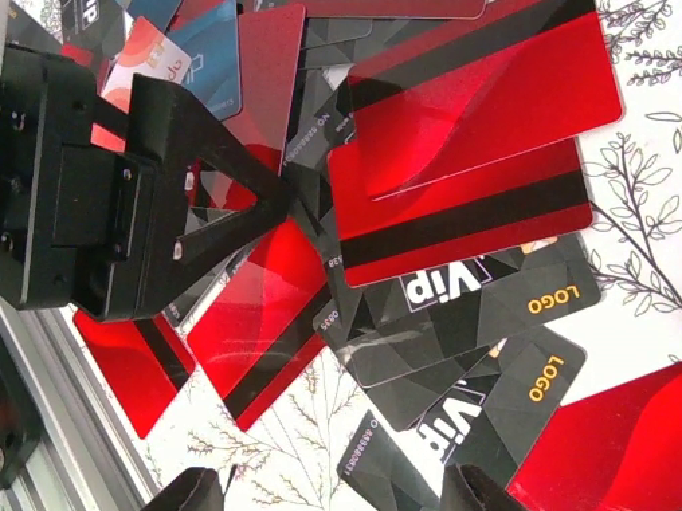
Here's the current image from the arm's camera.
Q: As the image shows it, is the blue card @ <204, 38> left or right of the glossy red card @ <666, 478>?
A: left
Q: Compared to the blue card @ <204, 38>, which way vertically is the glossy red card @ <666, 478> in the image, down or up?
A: down
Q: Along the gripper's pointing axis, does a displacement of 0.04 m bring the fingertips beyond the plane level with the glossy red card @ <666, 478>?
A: no
